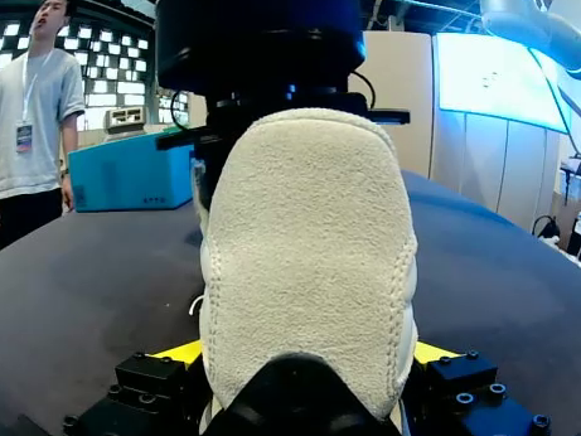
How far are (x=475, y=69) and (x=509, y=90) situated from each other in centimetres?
29.7

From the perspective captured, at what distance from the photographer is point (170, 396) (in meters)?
0.07

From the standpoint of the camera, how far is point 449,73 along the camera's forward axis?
155.2 centimetres

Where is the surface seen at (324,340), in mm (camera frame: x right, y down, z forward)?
(10, 36, 71)

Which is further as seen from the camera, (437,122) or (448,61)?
(437,122)

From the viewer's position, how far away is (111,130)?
288.9cm

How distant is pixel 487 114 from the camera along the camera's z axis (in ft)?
4.62

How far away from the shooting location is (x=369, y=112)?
5.06 inches

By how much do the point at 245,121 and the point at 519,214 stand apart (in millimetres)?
2863

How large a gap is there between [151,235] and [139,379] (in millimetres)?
302

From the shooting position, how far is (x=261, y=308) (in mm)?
75

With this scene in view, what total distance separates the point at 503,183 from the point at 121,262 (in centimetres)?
273.3

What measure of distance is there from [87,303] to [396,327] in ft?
0.78

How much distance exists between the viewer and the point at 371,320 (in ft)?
0.24

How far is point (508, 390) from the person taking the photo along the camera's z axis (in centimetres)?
8.8

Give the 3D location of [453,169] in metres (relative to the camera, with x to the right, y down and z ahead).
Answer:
(1.352, -0.435, 1.918)

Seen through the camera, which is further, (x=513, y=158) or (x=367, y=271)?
(x=513, y=158)

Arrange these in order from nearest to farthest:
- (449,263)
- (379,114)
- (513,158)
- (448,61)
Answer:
(379,114) → (449,263) → (448,61) → (513,158)

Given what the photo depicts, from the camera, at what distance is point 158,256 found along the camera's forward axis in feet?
0.89

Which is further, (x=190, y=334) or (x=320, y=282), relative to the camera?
(x=190, y=334)

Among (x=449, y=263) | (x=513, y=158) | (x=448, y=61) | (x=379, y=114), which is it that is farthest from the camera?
(x=513, y=158)

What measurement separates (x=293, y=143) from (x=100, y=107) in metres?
6.46

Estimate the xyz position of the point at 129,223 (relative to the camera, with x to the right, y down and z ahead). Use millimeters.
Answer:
(-268, 4, 384)
